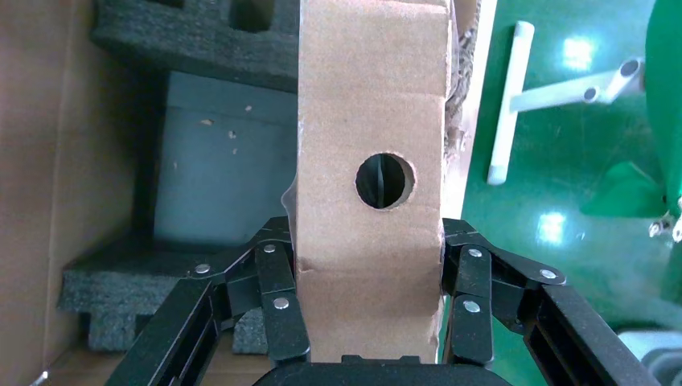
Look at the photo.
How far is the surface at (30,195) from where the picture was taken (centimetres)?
Around 27.9 centimetres.

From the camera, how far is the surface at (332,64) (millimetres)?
About 109 millimetres from the camera.

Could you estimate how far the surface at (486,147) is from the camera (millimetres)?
Looks like 1197 millimetres.

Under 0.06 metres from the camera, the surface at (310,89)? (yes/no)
No.

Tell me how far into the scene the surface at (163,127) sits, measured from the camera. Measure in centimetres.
41.4 centimetres, roughly.

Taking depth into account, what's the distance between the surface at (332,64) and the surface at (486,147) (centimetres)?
My estimate is 120.2 centimetres.

